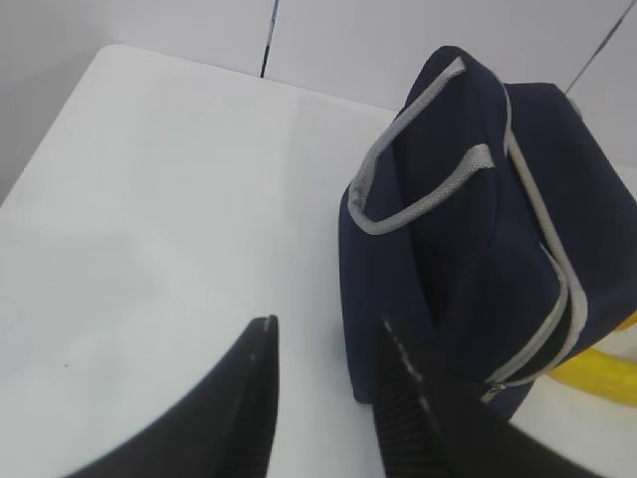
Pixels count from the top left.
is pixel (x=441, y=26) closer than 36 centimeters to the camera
nope
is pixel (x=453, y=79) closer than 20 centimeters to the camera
nope
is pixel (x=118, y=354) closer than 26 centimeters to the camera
nope
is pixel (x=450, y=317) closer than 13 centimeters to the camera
nope
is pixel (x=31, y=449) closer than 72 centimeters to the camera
yep
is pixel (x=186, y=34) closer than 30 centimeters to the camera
nope
